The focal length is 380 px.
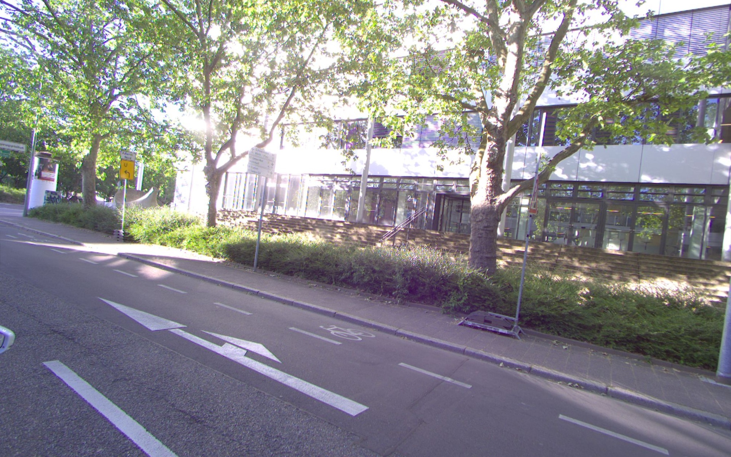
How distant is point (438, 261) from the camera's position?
925 centimetres

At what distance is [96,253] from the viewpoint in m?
12.0

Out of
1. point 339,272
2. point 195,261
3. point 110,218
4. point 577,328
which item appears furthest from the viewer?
point 110,218

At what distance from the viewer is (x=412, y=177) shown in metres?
23.5

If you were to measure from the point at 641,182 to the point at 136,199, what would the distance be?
24.2m

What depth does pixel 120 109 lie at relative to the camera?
1716cm

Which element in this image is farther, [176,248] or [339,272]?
[176,248]

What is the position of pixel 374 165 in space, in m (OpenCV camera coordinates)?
(0.46, -4.62, 24.73)

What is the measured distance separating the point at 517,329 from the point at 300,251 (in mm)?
6606

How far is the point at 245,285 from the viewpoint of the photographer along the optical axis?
30.2ft

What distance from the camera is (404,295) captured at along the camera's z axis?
8.99 m

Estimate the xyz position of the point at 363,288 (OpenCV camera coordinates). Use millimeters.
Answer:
(-81, 1223, 9550)

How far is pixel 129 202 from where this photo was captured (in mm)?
18596

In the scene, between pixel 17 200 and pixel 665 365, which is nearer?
pixel 665 365

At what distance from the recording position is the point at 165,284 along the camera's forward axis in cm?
843

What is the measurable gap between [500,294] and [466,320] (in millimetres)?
873

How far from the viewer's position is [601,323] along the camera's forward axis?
7095 mm

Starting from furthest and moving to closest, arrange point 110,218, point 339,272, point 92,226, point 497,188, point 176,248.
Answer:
point 92,226 > point 110,218 > point 176,248 > point 339,272 > point 497,188

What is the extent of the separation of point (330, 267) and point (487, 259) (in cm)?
410

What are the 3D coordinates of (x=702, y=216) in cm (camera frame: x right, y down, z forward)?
(1491, -94, 1670)

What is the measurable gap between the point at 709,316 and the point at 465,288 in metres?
4.42

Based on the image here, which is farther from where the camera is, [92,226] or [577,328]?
[92,226]

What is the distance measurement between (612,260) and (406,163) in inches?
507
